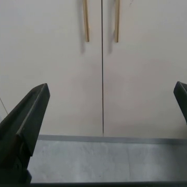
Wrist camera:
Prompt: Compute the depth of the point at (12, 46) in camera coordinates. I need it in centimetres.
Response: Estimated at 54.2 centimetres.

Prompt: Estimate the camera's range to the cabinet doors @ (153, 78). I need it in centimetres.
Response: Close to 57.9 centimetres.

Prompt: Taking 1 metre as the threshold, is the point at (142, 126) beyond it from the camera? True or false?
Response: false

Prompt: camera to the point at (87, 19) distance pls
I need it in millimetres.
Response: 456 millimetres or so.

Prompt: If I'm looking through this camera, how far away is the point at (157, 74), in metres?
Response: 0.568 metres from the camera.

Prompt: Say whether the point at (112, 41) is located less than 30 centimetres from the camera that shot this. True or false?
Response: false

